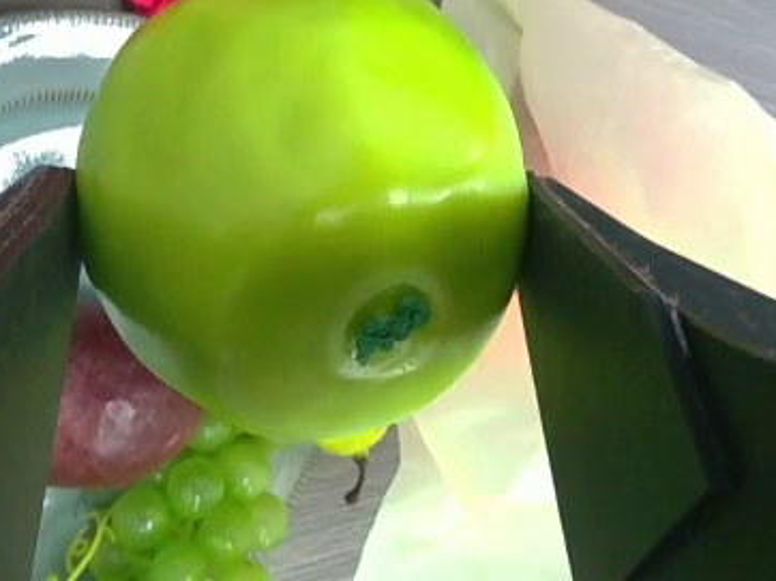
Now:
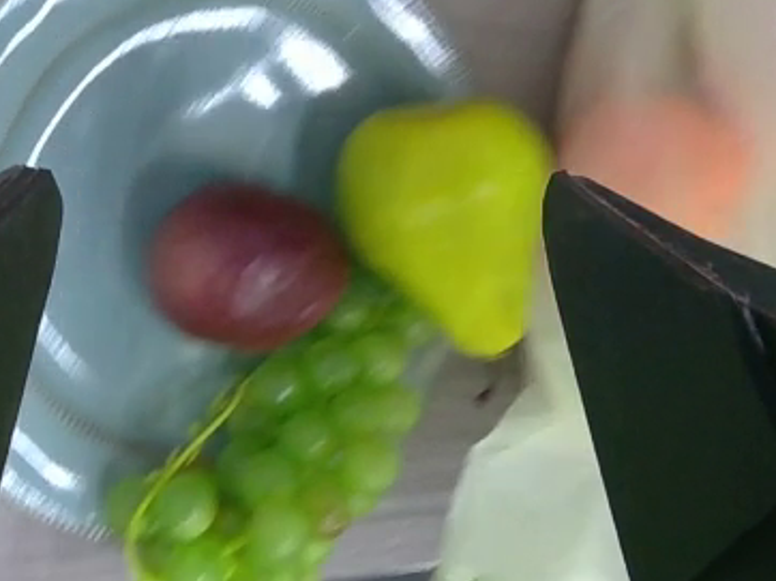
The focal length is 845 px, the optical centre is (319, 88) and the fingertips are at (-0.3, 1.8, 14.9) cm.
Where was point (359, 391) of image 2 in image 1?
[225, 510]
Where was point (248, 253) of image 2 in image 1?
[106, 391]
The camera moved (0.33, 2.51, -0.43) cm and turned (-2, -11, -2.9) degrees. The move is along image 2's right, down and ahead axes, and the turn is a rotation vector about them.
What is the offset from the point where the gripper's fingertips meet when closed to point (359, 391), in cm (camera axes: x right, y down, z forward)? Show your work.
In image 1: (225, 510)
Lens distortion: small
With the camera's turn undone = (225, 510) rotated by (2, 11, 2.9) degrees = (368, 471)
Shift in y = 471 - 391 = 80 px
Pixels from centre = 471 - 88 = 383 px
Depth = (focal length * move down - pixels from centre * move ahead) / shift = (845 * 2.51 - 383 * (-0.43)) / 80 = (2120.95 - (-164.69)) / 80 = 2285.64 / 80 = 28.6 cm
Right of the camera = (x - centre x) * depth / focal length = (359 - 319) * 28.6 / 845 = 1.4 cm
Down from the camera = (y - centre y) * depth / focal length = (391 - 88) * 28.6 / 845 = 10.3 cm
Offset = (right, down, depth) - fingertips = (1.4, 10.3, 28.6) - (-0.3, 1.8, 14.9) = (1.7, 8.5, 13.7) cm
Between the fingers? no
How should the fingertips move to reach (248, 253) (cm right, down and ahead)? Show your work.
In image 1: (106, 391)
Lens distortion: small
With the camera's turn undone = (106, 391) rotated by (2, 11, 2.9) degrees = (260, 343)
Shift in y = 343 - 253 = 90 px
Pixels from centre = 343 - 88 = 255 px
Depth = (focal length * move down - pixels from centre * move ahead) / shift = (845 * 2.51 - 255 * (-0.43)) / 90 = (2120.95 - (-109.65)) / 90 = 2230.6 / 90 = 24.8 cm
Right of the camera = (x - centre x) * depth / focal length = (248 - 319) * 24.8 / 845 = -2.1 cm
Down from the camera = (y - centre y) * depth / focal length = (253 - 88) * 24.8 / 845 = 4.8 cm
Offset = (right, down, depth) - fingertips = (-2.1, 4.8, 24.8) - (-0.3, 1.8, 14.9) = (-1.8, 3.0, 9.9) cm
Between the fingers? no
